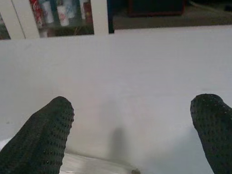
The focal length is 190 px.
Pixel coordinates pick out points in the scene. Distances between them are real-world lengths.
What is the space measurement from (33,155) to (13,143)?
0.011 m

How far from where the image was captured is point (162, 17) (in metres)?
0.828

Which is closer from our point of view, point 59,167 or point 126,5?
point 59,167

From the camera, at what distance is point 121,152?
0.627 ft

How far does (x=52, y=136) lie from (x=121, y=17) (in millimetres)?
840

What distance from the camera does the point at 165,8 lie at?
81.7 centimetres

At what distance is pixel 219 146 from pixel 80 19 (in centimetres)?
88.9

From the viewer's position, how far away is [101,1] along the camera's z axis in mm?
757

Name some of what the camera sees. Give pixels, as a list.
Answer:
- glass cabinets (51, 9)

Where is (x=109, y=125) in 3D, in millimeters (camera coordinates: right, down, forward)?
(-8, 46, 219)

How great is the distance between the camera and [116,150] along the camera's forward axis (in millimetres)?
193

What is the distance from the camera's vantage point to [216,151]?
0.077 m

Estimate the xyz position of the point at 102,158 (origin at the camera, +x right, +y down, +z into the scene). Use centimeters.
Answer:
(-1.4, 7.3, 18.7)

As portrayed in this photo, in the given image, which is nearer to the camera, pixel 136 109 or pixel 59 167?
pixel 59 167

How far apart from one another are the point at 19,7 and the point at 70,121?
83.4 centimetres

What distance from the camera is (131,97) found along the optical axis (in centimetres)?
25.4

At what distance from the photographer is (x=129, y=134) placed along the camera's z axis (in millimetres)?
207

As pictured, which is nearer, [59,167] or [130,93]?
[59,167]
